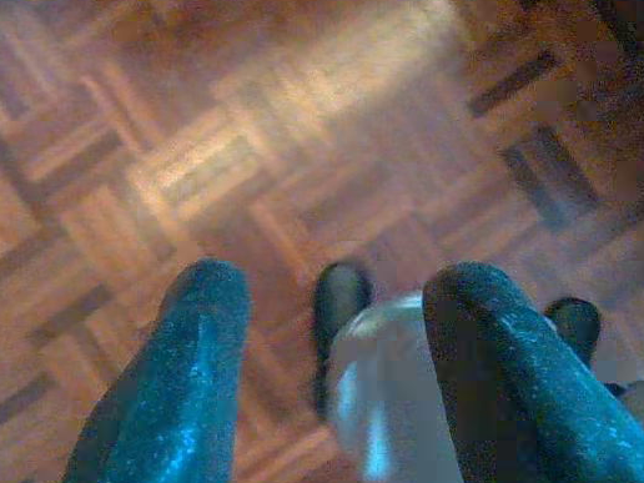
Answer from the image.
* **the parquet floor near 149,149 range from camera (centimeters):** 66.1
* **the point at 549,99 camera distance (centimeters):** 66.6
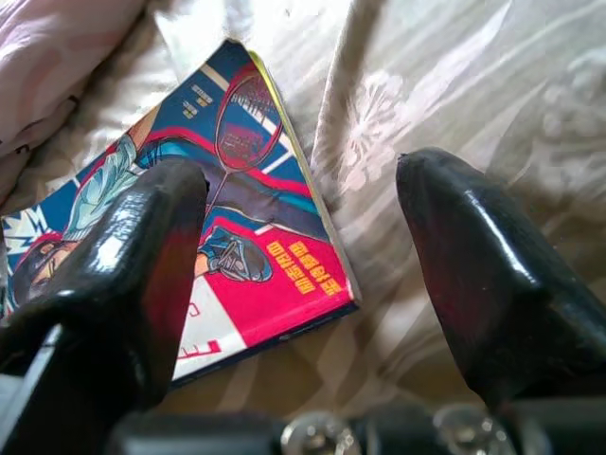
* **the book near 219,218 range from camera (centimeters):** 18.8
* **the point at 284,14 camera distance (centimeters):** 23.5
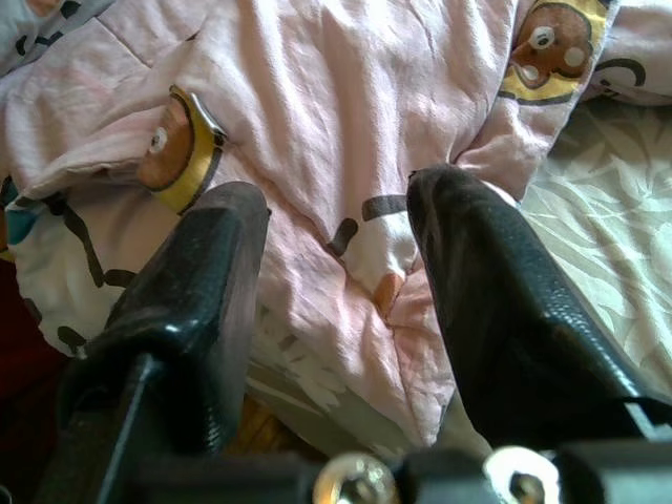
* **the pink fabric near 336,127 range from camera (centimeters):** 21.9
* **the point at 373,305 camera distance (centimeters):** 22.5
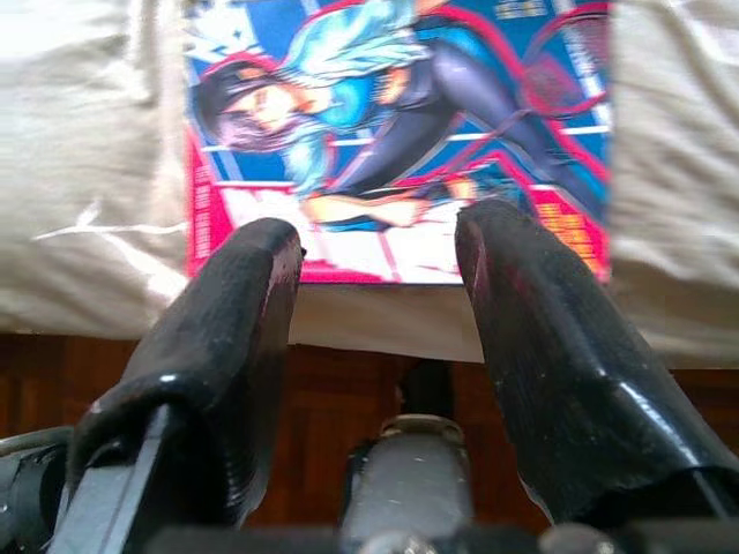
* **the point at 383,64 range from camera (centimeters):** 22.9
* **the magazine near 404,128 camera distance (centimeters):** 22.9
